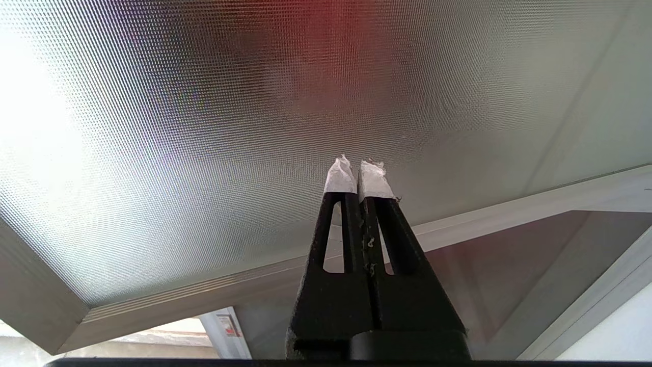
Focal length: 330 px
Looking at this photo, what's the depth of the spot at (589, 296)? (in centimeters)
50.1 centimeters
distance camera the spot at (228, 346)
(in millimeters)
663 millimeters
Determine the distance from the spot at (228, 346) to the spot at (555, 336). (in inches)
24.2 inches
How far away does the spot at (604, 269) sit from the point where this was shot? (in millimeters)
472 millimeters
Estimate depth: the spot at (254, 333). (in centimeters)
62.8 centimeters
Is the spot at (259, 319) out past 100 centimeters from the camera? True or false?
False
